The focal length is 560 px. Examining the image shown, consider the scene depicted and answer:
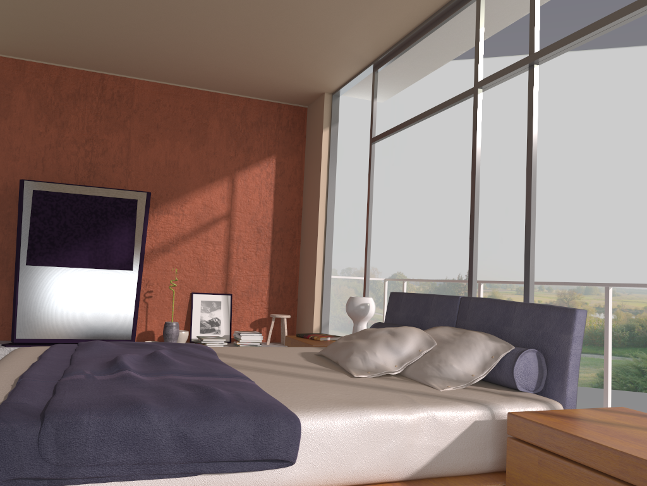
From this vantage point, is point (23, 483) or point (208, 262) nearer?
point (23, 483)

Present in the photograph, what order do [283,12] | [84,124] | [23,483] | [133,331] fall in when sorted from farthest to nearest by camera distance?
1. [84,124]
2. [133,331]
3. [283,12]
4. [23,483]

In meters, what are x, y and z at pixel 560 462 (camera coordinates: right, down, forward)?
(0.75, 0.69, 1.77)

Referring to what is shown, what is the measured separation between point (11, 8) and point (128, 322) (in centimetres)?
297

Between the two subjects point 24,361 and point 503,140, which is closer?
point 24,361

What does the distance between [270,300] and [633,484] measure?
5.31 m

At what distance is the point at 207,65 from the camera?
18.8 ft

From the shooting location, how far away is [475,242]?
12.4 feet

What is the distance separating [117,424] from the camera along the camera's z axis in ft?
5.26

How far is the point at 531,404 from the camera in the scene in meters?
2.19

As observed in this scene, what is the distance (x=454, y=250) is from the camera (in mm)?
22377

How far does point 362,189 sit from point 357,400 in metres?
21.9

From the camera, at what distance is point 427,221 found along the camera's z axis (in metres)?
22.8

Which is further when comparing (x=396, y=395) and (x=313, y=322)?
(x=313, y=322)

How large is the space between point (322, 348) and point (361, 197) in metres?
20.3

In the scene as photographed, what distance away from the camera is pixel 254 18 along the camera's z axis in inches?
183

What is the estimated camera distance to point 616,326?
66.8 feet

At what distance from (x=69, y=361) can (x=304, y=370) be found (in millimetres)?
1093

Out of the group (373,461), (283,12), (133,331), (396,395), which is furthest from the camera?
(133,331)

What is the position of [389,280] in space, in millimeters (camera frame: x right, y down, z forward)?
(760, 425, 6449)

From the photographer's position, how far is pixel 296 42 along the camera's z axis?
5.08m

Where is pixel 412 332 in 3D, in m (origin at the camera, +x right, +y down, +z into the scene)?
(0.45, 0.45, 2.81)

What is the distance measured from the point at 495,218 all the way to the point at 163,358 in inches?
823
